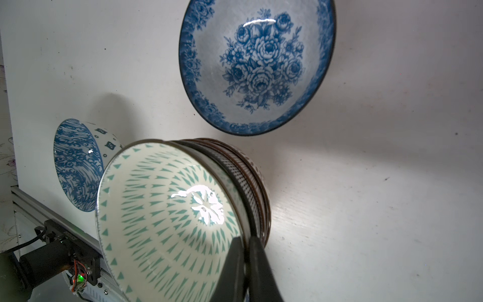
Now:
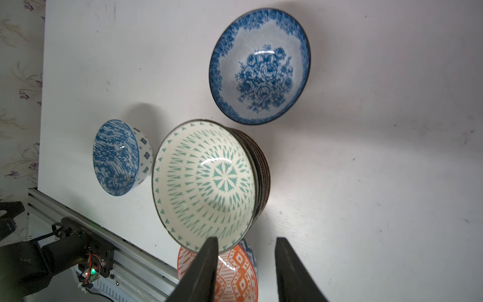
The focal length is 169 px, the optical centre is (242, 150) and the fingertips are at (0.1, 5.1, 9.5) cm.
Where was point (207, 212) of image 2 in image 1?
[182, 253]
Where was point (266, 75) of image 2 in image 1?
[264, 56]
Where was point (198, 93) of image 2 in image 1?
[174, 80]
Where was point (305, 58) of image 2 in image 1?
[325, 28]
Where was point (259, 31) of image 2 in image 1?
out of view
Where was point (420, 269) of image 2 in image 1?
out of view
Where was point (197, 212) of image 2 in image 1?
[167, 253]
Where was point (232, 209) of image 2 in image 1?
[215, 251]
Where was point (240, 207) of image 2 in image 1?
[225, 251]
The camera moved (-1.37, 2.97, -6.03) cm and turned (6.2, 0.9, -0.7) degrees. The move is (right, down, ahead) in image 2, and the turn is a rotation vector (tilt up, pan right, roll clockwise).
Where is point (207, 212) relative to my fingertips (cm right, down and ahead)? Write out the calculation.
In image 1: (182, 253)
Lens distortion: small
Without the rotation = (182, 253) rotated by (-6.2, -0.9, 0.7) degrees = (173, 280)
Shift in y = 280 − 212 = 68 px
Pixels from centre = 280 − 150 = 130 px
Depth = (focal length × move down − pixels from centre × move ahead) / shift = (169 × 2.97 − 130 × (-6.03)) / 68 = (501.93 − (-783.9)) / 68 = 1285.83 / 68 = 18.9 cm
Right of the camera ≈ -3.9 cm
Down from the camera ≈ 6.5 cm
Offset = (right, down, depth) − fingertips = (-3.9, 6.5, 18.9) − (0.1, 5.1, 9.5) = (-4.0, 1.4, 9.4) cm
Between the fingers? no
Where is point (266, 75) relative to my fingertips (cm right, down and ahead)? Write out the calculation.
In image 1: (264, 56)
Lens distortion: small
Without the rotation = (264, 56) rotated by (-6.2, -0.9, 0.7) degrees = (261, 79)
Shift in x = 261 − 266 = -5 px, too small to triangulate
Depth by eye ≈ 22.8 cm
Right of the camera ≈ 3.2 cm
Down from the camera ≈ -9.4 cm
Offset = (right, down, depth) − fingertips = (3.2, -9.4, 22.8) − (0.1, 5.1, 9.5) = (3.1, -14.5, 13.3) cm
Between the fingers? no
